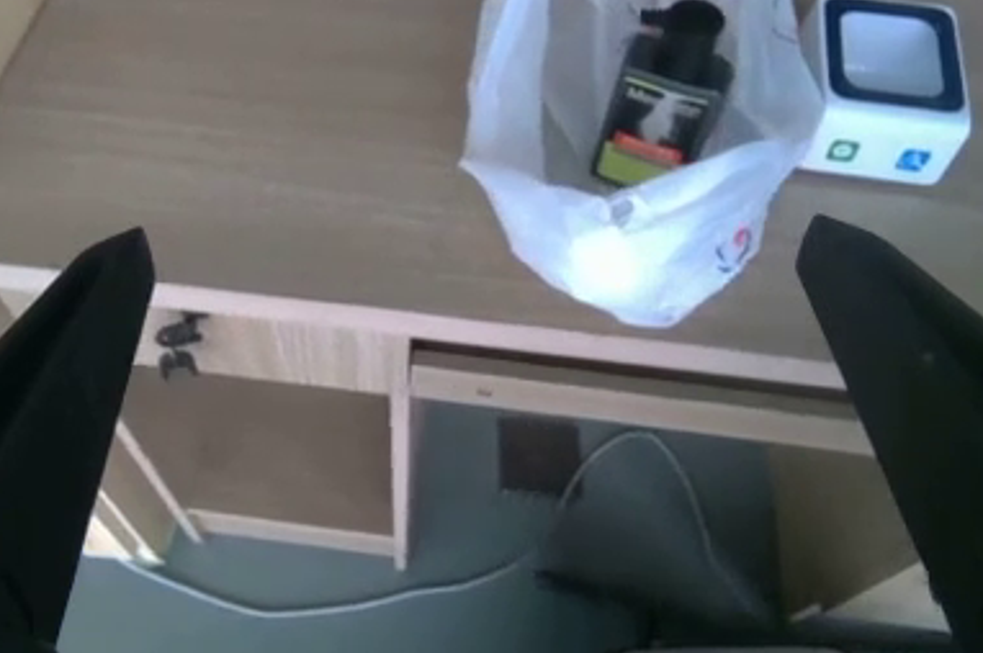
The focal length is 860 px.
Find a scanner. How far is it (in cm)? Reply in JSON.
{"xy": [889, 80], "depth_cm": 55.1}
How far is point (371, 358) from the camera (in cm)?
60.4
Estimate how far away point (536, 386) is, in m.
0.61
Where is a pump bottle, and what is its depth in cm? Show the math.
Position in the image: (665, 80)
Endpoints: (619, 79), (719, 113)
Size in pixels = sqrt((719 - 619)**2 + (113 - 79)**2) = 106 px
Physical size ~ 6.0 cm
Depth = focal length * physical size / size in pixels = 860 * 6.0 / 106 = 48.7 cm
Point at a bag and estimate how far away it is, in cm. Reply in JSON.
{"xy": [626, 260], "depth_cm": 43.6}
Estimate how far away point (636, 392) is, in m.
0.60
